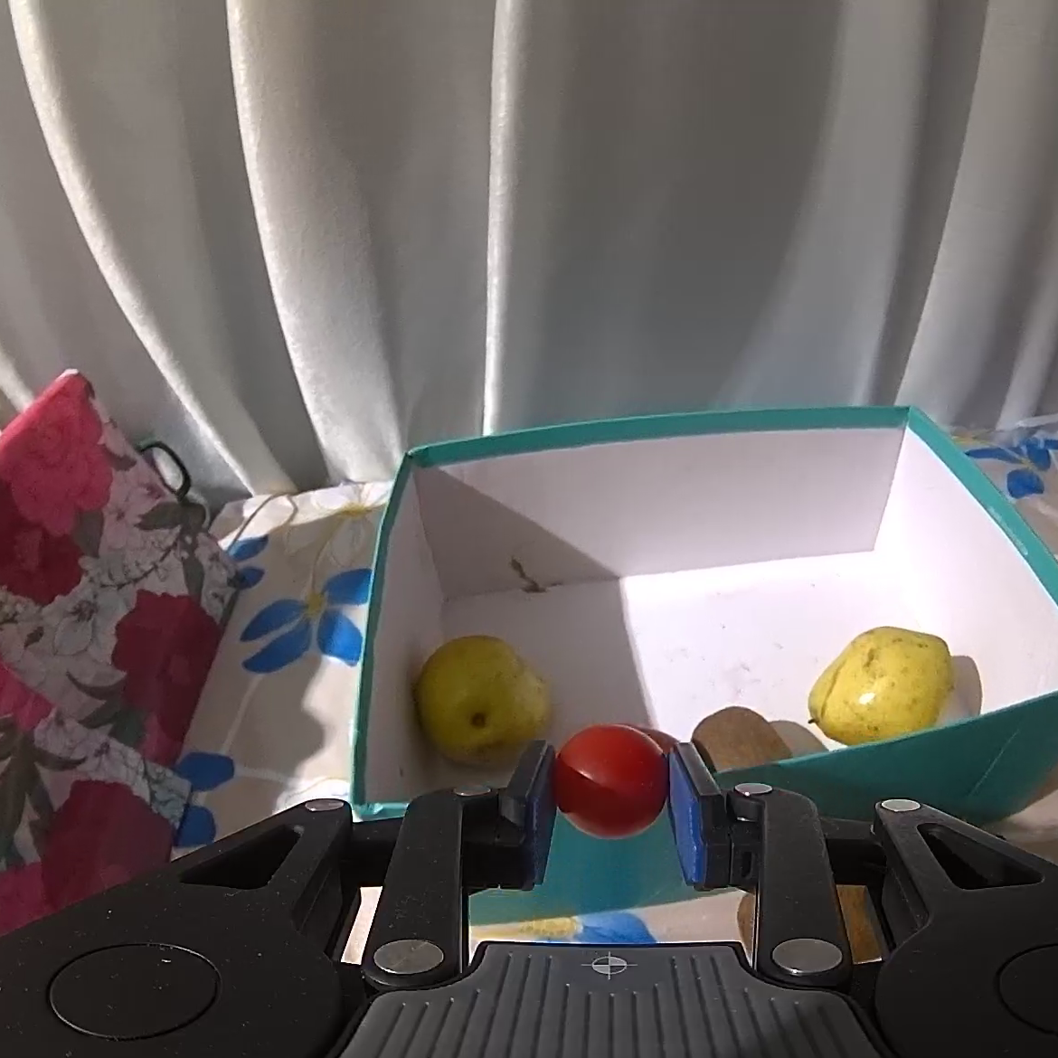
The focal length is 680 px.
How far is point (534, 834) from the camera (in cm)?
10.4
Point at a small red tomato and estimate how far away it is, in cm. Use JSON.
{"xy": [610, 792], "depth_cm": 13.4}
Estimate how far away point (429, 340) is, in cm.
42.0
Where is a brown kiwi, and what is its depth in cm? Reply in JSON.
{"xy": [741, 735], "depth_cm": 28.3}
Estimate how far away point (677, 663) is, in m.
0.36
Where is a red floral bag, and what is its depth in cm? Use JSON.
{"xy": [36, 652], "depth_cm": 25.8}
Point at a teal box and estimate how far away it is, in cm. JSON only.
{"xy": [922, 769], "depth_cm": 21.3}
